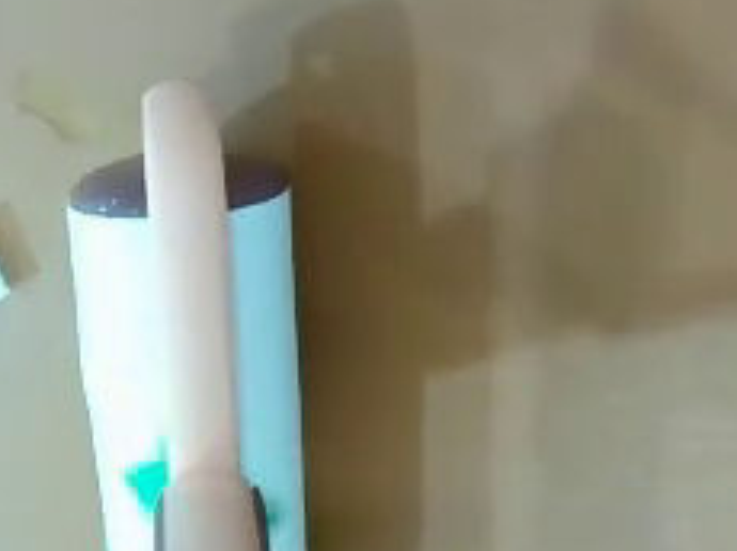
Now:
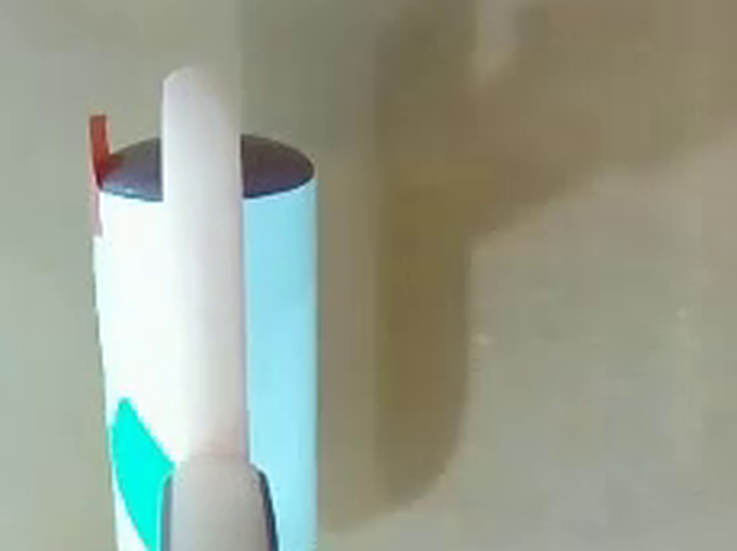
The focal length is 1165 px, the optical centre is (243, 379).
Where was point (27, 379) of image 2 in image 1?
hidden
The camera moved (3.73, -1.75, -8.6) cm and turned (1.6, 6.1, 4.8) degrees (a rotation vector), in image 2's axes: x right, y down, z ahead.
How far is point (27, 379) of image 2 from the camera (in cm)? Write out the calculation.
In image 1: hidden, so can't triangulate
Depth ~ 32.2 cm
